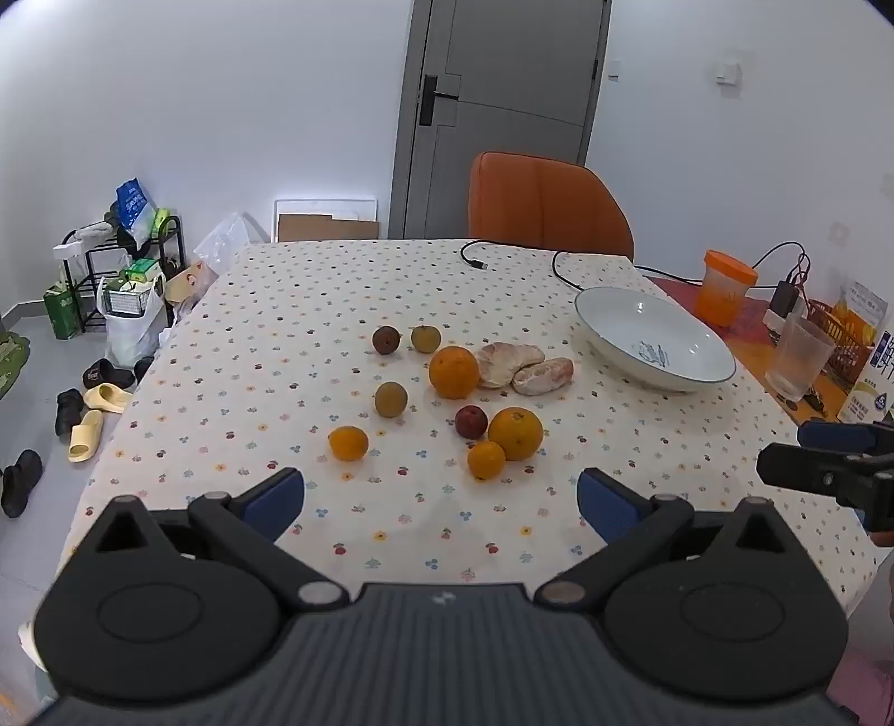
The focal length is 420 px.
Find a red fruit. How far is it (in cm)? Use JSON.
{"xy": [470, 419], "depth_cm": 30.2}
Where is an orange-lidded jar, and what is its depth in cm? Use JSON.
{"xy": [727, 281], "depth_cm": 54.6}
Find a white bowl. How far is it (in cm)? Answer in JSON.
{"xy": [643, 334], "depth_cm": 48.4}
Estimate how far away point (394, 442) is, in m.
0.297
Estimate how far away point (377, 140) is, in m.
1.584
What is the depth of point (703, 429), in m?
0.350
